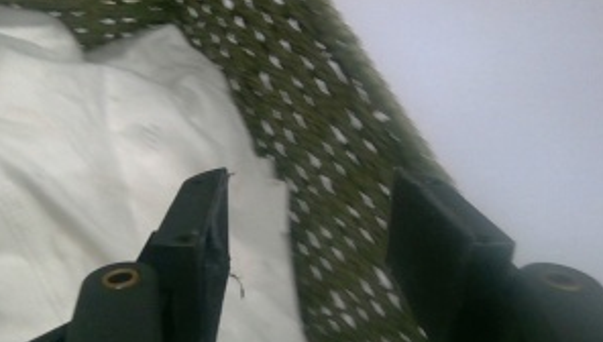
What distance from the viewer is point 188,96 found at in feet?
0.66

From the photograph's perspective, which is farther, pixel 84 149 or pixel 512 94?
pixel 512 94

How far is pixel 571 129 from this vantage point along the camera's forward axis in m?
0.38

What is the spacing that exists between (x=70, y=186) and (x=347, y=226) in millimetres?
103

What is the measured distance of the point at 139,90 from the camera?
0.615 feet

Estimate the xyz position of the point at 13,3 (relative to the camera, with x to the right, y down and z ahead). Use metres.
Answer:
(-0.132, -0.077, 0.195)

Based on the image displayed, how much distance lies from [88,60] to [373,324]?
195 millimetres

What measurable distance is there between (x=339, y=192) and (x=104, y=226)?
3.45 inches

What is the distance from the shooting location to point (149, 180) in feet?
0.56

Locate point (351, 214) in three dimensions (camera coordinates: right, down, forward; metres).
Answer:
(0.018, 0.016, 0.165)

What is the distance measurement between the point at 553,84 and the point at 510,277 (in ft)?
1.27

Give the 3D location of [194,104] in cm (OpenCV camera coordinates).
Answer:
(-4.9, -3.0, 20.1)

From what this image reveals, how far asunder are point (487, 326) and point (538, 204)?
283mm

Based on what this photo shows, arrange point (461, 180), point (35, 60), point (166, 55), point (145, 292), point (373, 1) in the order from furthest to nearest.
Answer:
1. point (373, 1)
2. point (461, 180)
3. point (166, 55)
4. point (35, 60)
5. point (145, 292)

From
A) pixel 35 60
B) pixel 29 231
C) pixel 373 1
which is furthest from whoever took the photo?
pixel 373 1

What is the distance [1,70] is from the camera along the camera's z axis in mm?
163

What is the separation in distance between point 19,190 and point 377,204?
0.12 metres

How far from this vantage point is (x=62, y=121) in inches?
6.48

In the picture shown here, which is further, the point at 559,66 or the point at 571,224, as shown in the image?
the point at 559,66

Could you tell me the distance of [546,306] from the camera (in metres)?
0.07

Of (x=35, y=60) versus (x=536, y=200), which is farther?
(x=536, y=200)

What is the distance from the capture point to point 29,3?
19.9 centimetres

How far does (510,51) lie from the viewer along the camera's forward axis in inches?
15.98
